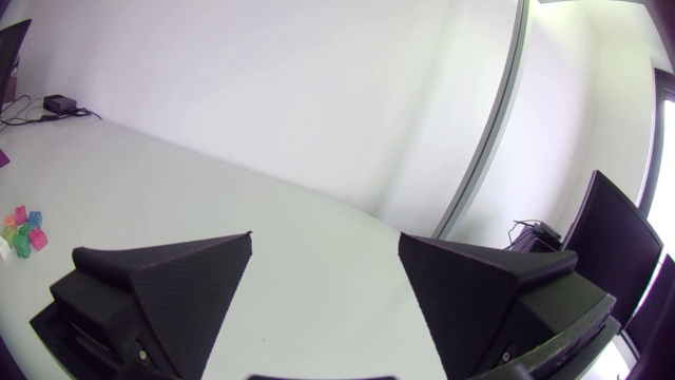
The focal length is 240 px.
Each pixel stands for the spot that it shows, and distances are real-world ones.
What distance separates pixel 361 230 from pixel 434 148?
43.2 cm

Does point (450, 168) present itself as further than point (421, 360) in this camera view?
Yes

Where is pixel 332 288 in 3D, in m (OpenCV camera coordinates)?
(0.008, 0.216, 0.435)

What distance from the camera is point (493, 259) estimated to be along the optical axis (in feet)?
0.19

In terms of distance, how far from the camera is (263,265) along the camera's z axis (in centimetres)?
42.4

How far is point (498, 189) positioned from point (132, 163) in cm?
143.8

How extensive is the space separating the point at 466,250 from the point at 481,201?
43.20 inches

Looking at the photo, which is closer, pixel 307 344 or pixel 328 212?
pixel 307 344

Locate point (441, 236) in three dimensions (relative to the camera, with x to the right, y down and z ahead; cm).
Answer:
(36.8, 19.3, 70.9)

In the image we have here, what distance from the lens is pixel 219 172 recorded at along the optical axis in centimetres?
71.7

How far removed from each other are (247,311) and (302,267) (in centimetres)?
16.9

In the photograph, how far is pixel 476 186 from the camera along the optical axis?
0.64 meters

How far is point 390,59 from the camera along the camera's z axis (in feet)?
2.41

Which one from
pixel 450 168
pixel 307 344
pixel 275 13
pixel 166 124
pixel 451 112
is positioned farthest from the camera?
pixel 450 168

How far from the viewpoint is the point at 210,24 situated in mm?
631

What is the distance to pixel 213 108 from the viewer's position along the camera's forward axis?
2.418 feet

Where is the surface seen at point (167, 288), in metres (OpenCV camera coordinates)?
(-0.046, 0.031, 0.051)

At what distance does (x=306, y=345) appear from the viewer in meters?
0.29

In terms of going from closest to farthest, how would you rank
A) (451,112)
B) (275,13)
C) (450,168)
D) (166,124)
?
(275,13) < (166,124) < (451,112) < (450,168)

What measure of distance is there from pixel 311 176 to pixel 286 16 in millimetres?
569

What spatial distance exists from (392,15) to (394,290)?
2.770 ft

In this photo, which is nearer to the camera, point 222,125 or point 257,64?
point 257,64

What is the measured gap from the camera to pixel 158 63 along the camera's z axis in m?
0.65
